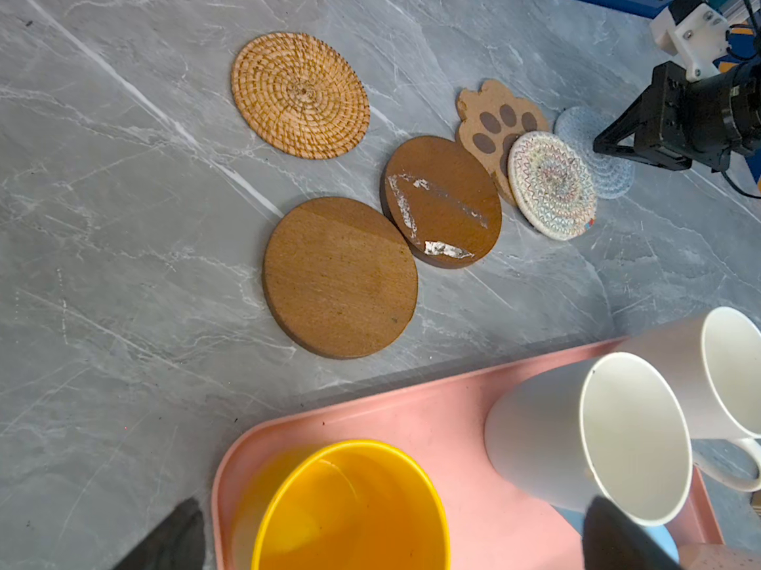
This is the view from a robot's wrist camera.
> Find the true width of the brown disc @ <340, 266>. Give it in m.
0.109
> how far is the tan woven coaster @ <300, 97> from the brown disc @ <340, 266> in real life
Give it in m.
0.134
